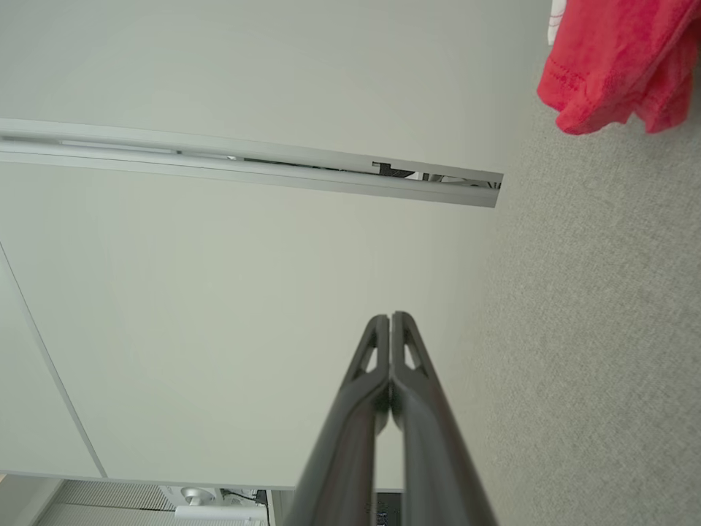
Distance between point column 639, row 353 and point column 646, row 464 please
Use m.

Best guess: 0.051m.

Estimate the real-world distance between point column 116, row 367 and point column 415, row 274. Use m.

Roughly 0.774m.

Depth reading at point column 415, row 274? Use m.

Depth: 0.769m.

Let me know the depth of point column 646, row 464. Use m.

Roughly 0.143m.

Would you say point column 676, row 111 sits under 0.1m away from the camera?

no

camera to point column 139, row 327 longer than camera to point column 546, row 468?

yes

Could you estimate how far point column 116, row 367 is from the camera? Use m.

Estimated at 0.930m.

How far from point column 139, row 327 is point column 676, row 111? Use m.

My estimate is 0.993m.

